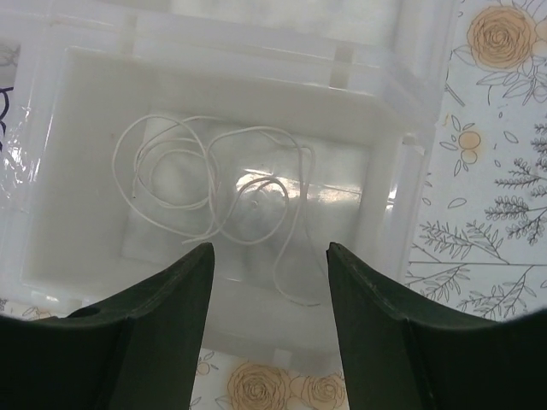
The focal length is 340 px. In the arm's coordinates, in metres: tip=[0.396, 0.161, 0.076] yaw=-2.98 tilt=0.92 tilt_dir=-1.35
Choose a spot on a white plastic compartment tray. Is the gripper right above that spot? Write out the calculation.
White plastic compartment tray: at (101, 66)
Going straight down, the gripper lands at: (280, 243)
Error right in the picture ≈ -0.077 m
Error up in the picture ≈ 0.085 m
Picture right, in the arm's axes = (cos(yaw), sin(yaw)) = (cos(-2.98), sin(-2.98)) = (-0.987, -0.161)
Picture up, in the arm's axes = (-sin(yaw), cos(yaw)) = (0.161, -0.987)
Move = error right × picture right + error up × picture up = -0.077 × (-0.987, -0.161) + 0.085 × (0.161, -0.987) = (0.090, -0.071) m
Target = tip + move = (0.396, 0.161) + (0.090, -0.071) = (0.486, 0.090) m
Distance to move = √(0.090² + (-0.071)²) = 0.115 m
Lined up (within 0.02 m)? 0.115 ≥ 0.02, so no
